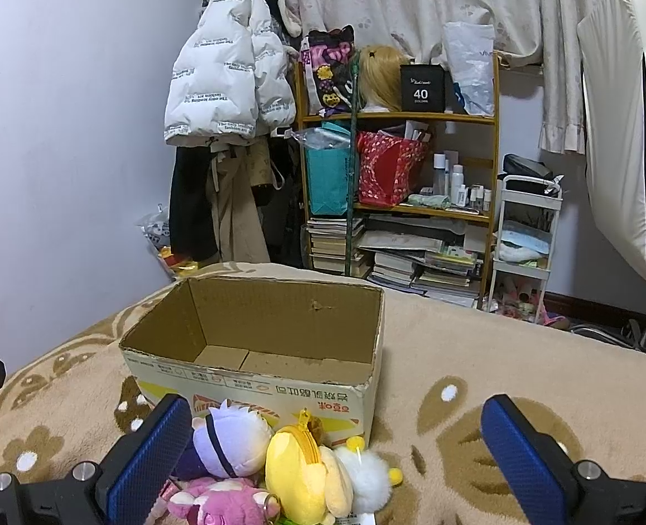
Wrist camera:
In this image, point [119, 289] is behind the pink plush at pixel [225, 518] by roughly 108 centimeters.
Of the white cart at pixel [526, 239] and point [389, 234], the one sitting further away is point [389, 234].
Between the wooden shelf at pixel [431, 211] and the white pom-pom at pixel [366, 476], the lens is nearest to the white pom-pom.
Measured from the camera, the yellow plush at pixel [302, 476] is 19 centimeters away.
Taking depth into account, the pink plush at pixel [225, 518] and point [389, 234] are 115 centimeters apart.
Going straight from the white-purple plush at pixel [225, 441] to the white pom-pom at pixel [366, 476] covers 11 centimeters.
